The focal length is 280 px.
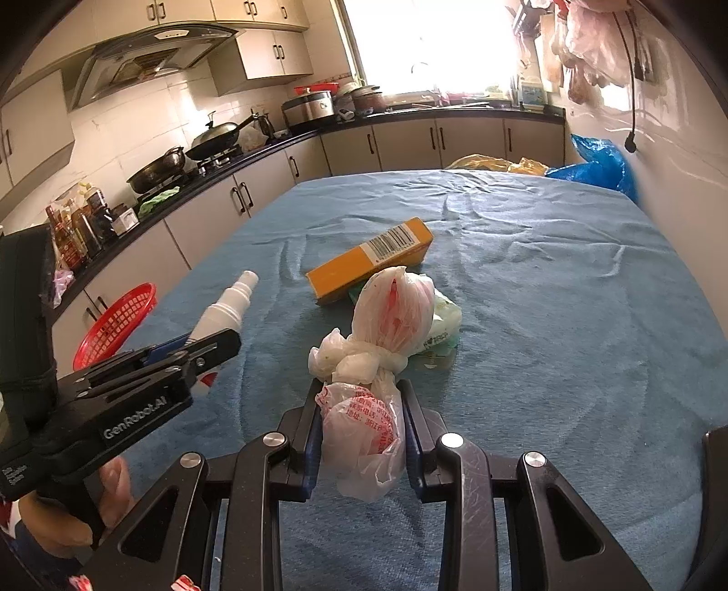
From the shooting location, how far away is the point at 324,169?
5.243 ft

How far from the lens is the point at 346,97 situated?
1.55 meters

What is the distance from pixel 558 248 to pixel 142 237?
1.09 m

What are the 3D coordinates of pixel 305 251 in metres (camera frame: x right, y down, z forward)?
(-0.063, -0.072, 0.320)

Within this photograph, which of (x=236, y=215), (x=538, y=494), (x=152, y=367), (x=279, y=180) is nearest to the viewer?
(x=538, y=494)

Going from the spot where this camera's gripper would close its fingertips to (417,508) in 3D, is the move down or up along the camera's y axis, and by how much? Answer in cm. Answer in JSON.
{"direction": "down", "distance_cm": 5.8}

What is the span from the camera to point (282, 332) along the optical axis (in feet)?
0.73

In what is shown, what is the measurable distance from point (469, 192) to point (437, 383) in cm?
32.1

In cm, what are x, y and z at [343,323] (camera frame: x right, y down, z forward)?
(-1.2, 0.9, 21.6)

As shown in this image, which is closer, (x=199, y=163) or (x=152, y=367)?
(x=152, y=367)

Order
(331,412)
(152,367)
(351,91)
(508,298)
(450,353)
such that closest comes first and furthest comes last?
(331,412), (152,367), (450,353), (508,298), (351,91)

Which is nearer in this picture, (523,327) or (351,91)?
(523,327)

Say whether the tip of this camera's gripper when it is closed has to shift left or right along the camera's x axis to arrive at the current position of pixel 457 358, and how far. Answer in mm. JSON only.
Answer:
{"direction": "right", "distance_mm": 62}

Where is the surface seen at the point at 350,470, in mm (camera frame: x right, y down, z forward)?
(-3, 55, 86)

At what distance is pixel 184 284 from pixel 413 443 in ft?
1.25

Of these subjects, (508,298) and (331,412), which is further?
(508,298)

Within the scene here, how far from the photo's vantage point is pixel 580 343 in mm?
150

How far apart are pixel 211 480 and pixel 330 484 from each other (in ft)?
0.27

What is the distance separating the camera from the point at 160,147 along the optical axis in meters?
1.05

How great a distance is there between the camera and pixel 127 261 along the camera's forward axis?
26.97 inches

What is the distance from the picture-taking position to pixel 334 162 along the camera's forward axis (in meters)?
1.60

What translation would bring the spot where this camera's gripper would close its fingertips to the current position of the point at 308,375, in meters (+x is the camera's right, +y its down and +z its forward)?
(-0.035, 0.006, 0.056)

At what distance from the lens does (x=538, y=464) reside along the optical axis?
0.06 meters

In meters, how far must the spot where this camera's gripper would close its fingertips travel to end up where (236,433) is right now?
0.10

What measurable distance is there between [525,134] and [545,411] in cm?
150.8

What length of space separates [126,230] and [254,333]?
2.953 ft

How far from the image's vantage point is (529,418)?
12.7 centimetres
